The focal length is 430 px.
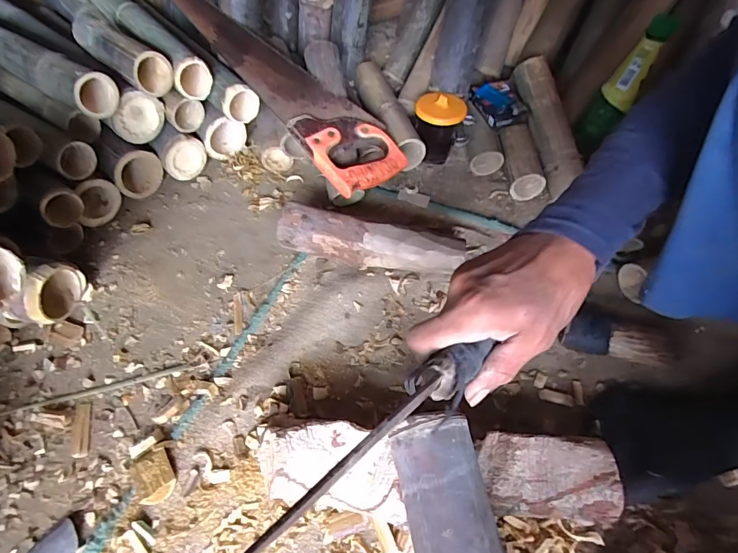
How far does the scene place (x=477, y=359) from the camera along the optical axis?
306 millimetres

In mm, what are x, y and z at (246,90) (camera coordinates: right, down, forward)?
(-177, -265, 603)

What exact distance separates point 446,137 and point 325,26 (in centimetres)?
34.2

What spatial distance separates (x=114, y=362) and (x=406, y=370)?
0.360m

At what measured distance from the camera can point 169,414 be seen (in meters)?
0.478

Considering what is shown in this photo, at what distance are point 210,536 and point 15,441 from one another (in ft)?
0.820

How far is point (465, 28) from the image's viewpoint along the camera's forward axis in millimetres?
685

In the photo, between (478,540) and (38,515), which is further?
(38,515)

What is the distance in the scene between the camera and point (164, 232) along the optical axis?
62.5 centimetres

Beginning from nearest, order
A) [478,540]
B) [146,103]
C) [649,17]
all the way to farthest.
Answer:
[478,540]
[146,103]
[649,17]

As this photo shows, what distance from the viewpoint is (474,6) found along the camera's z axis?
0.668 m

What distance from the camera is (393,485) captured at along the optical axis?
394 mm

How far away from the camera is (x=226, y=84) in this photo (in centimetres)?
60.7

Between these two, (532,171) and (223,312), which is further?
(532,171)

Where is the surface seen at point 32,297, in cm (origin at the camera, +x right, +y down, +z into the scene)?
(-33.0, 2.1, 39.6)

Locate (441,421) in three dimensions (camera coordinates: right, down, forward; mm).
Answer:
(60, 124, 371)

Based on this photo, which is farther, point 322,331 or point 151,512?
point 322,331

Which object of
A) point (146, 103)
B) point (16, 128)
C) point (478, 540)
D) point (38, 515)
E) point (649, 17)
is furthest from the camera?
point (649, 17)

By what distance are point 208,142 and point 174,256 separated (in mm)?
193

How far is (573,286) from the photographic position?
1.011 feet

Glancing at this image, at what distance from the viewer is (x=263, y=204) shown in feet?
2.165

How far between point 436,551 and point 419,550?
0.080 feet

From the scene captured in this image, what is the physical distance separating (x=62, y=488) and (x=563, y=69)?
3.174ft
